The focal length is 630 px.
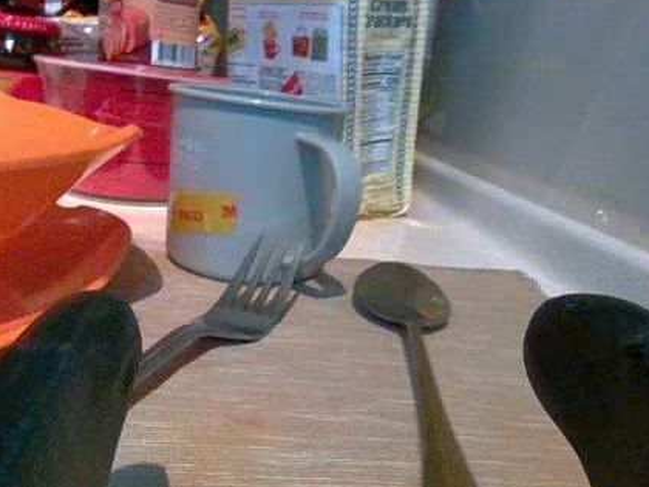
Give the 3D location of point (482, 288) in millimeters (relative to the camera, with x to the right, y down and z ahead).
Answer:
(75, 22, 303)

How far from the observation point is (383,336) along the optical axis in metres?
0.23

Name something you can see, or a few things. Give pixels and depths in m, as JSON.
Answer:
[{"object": "spoon", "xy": [433, 415], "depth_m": 0.180}, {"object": "placemat", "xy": [309, 476], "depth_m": 0.145}]

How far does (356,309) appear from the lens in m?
0.25

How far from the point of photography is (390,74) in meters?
0.43

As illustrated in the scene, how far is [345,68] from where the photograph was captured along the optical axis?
0.40m

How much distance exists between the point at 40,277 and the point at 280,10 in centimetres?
27.8

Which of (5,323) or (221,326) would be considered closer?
(5,323)

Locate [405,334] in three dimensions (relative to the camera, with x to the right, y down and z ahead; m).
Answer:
(0.030, 0.034, 0.236)

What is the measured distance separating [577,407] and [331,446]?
81 millimetres

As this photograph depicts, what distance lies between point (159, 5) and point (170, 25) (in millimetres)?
12

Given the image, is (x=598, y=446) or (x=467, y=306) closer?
(x=598, y=446)

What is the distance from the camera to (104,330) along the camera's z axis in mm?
83

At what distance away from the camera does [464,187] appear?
47.6cm

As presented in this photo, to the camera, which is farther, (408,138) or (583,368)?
(408,138)

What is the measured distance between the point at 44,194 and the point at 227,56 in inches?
12.71

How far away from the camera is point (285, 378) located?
0.625 feet

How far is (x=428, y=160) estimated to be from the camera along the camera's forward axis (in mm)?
565
